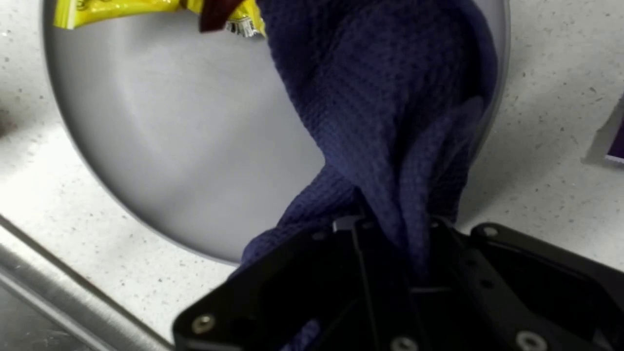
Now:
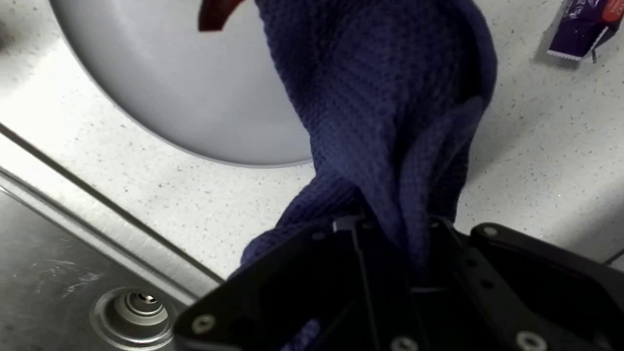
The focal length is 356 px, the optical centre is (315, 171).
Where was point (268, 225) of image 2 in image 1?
hidden
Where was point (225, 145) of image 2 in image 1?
[233, 243]
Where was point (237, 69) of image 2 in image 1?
[251, 163]
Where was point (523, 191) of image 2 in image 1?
hidden
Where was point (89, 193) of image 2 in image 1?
[82, 285]
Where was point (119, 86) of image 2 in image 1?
[122, 178]
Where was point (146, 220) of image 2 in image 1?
[142, 316]
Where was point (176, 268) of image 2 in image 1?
out of view
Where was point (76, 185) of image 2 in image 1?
[68, 277]
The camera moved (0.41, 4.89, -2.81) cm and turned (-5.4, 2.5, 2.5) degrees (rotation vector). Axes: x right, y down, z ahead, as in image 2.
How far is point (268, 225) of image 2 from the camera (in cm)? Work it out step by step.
Match in image 1: hidden, so can't triangulate
Estimated depth ≈ 31.5 cm
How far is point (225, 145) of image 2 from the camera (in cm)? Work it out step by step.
Match in image 1: (233, 243)
Lens distortion: small
With the camera's turn undone = (233, 243) rotated by (5.4, -2.5, -2.5) degrees = (220, 213)
Disparity in y = 213 - 145 = 68 px
Pixels from centre = 213 - 171 = 42 px
Depth = (focal length · move down - pixels from centre · move ahead) / disparity = (356 · 4.89 - 42 · (-2.81)) / 68 = (1740.84 - (-118.02)) / 68 = 1858.86 / 68 = 27.3 cm
